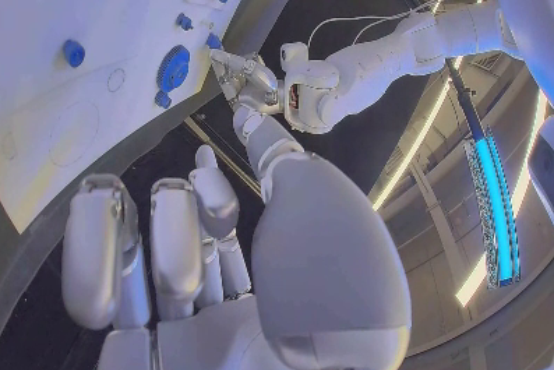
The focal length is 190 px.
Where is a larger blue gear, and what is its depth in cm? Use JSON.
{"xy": [173, 69], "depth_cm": 23.0}
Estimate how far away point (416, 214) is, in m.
2.034
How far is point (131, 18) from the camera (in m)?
0.119
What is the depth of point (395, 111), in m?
1.060
